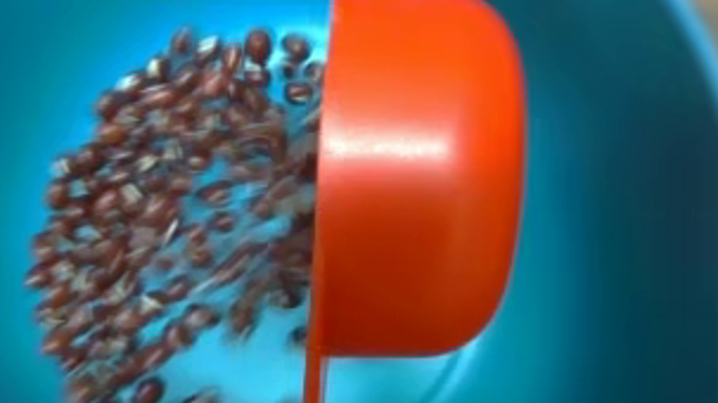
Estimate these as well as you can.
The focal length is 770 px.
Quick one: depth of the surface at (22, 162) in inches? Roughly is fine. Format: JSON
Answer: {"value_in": 7}
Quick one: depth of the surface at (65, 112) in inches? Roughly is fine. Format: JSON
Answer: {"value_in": 7}
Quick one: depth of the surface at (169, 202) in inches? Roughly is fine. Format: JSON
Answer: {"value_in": 7}
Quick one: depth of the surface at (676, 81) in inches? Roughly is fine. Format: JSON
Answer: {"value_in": 5}
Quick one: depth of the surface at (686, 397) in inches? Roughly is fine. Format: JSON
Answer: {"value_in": 5}
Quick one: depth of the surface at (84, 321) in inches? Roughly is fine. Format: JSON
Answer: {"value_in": 7}
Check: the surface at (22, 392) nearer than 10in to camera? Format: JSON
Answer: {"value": true}
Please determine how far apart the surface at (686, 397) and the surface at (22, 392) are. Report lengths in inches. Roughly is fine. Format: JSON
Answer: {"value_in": 5}
